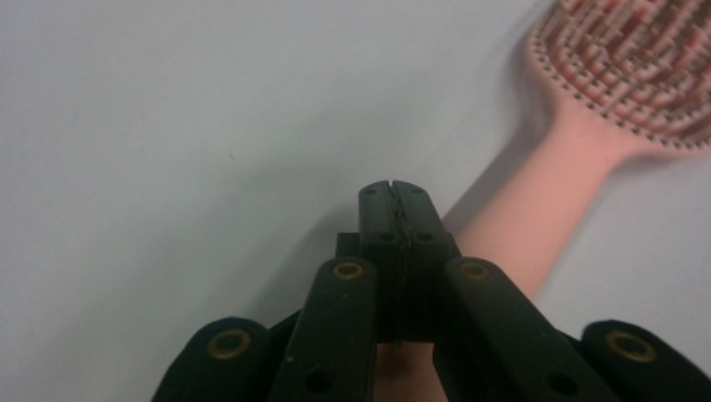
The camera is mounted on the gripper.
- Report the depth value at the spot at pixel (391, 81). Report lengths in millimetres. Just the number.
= 140
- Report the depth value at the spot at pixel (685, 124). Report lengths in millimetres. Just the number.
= 108
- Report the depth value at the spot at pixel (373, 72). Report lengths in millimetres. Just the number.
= 141
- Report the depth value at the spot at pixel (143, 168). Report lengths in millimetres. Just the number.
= 133
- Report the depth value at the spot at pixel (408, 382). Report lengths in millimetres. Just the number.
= 89
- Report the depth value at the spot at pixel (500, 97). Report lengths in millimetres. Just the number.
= 136
